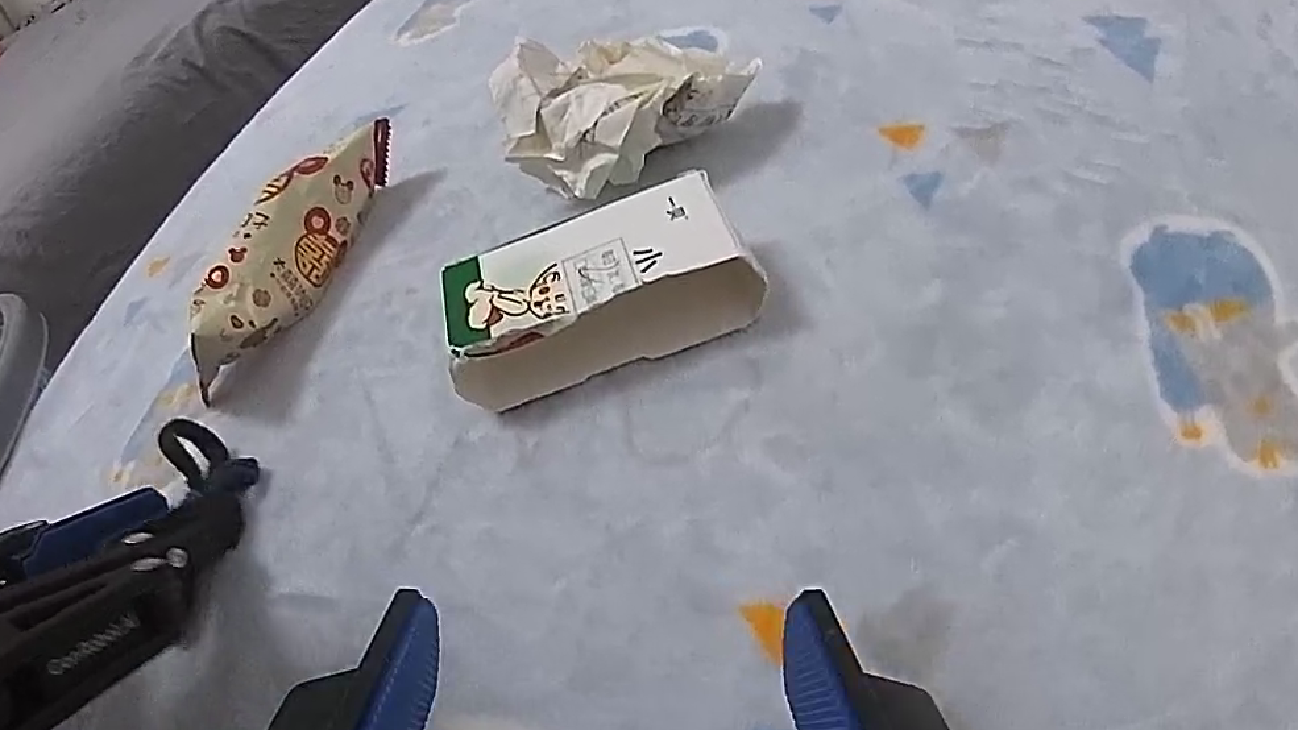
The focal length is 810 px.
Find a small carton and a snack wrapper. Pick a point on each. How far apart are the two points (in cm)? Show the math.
Small carton: at (645, 276), depth ≈ 20.1 cm
Snack wrapper: at (278, 264), depth ≈ 26.5 cm
Offset in the image plane ≈ 12.7 cm
Depth offset = 26.5 - 20.1 = 6.4 cm
Distance = √(offset in the image plane² + depth offset²) = √(12.7² + 6.4²) = 14.2 cm
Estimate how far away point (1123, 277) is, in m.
0.19
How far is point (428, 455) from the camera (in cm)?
22.3
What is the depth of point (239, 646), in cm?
20.2
